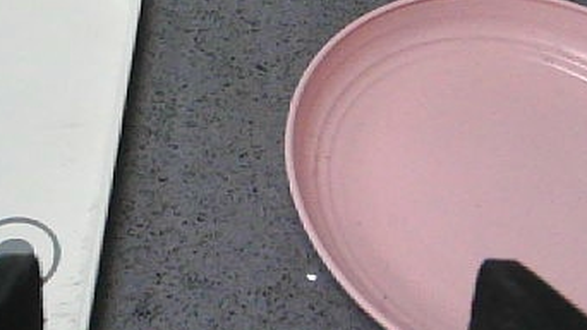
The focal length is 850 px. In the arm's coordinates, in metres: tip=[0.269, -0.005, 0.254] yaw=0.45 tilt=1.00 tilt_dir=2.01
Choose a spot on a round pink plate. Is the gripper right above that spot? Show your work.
Round pink plate: at (538, 169)
Where the gripper would land: below the image
Gap right in the image ≈ 0.127 m
Gap up in the image ≈ 0.148 m
Image right, in the arm's axes = (cos(yaw), sin(yaw)) = (cos(0.45), sin(0.45)) = (0.900, 0.435)
Image up, in the arm's axes = (-sin(yaw), cos(yaw)) = (-0.435, 0.900)
Move = gap right × image right + gap up × image up = 0.127 × (0.900, 0.435) + 0.148 × (-0.435, 0.900) = (0.050, 0.188) m
New position = tip + move = (0.269, -0.005) + (0.050, 0.188) = (0.319, 0.183) m
Distance to move = √(0.050² + 0.188²) = 0.195 m
Lined up (within 0.02 m)? 0.195 ≥ 0.02, so no
